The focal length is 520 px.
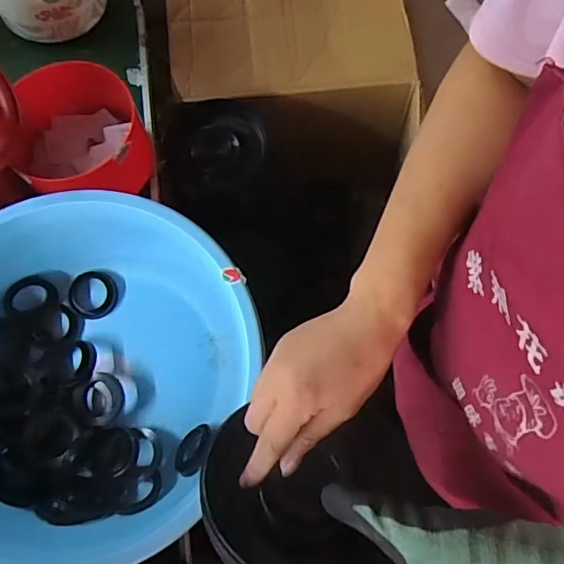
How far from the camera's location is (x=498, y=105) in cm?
37.1

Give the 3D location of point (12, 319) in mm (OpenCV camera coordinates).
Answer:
(-328, 46, 635)

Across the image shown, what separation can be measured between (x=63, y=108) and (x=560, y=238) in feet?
2.38

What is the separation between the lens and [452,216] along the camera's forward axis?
36.9 cm

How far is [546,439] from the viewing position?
0.28 m

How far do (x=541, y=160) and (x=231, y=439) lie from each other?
28.9 centimetres

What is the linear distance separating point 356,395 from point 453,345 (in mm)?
84

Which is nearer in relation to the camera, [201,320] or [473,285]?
[473,285]

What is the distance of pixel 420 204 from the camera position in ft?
1.21

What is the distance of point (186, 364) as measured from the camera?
64.5cm

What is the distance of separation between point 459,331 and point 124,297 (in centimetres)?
45.0

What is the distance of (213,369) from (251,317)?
0.14m

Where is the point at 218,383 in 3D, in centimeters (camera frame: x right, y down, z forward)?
(-7.7, 12.4, 63.2)

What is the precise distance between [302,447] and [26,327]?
1.417 feet

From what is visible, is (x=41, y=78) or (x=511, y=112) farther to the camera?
(x=41, y=78)

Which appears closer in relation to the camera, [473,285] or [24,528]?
[473,285]

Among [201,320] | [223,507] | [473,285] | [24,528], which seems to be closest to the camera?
[473,285]

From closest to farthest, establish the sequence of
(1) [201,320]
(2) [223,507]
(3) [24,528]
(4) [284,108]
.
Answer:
(2) [223,507] < (3) [24,528] < (1) [201,320] < (4) [284,108]

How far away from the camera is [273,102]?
0.85m

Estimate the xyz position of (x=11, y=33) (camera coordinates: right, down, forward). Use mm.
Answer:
(-428, -393, 820)

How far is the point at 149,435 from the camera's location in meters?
0.61

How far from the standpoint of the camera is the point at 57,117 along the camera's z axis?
759 mm

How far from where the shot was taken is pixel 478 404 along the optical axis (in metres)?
0.35
